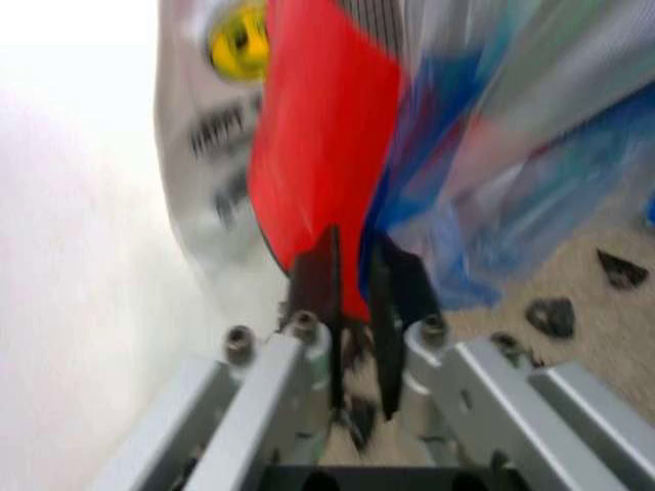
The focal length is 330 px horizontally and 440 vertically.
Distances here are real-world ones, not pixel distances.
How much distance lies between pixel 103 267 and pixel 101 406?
0.13 metres

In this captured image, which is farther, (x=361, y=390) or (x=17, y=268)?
(x=361, y=390)

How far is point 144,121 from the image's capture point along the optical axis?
13.54 inches

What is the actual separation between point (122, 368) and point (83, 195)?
157mm

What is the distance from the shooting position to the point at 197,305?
0.42 metres

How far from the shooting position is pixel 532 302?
0.50 m

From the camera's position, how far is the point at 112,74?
1.047 feet

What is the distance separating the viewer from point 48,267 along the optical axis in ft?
1.07

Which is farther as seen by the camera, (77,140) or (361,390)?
(361,390)

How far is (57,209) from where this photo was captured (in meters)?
0.32

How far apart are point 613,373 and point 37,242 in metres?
0.64

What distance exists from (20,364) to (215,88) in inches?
11.36

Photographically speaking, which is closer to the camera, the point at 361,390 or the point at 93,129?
the point at 93,129

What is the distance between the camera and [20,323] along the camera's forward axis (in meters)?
0.32

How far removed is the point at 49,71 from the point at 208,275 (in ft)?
0.67

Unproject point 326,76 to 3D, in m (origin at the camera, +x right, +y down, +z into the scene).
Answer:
(0.000, -0.051, 0.133)

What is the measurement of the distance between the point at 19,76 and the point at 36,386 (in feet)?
0.75

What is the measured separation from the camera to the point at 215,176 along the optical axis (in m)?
0.39

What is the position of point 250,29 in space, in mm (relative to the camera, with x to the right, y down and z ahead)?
(-84, -179, 363)

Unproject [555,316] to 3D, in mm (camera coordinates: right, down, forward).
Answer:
(324, 74, 472)

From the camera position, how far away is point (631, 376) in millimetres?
396
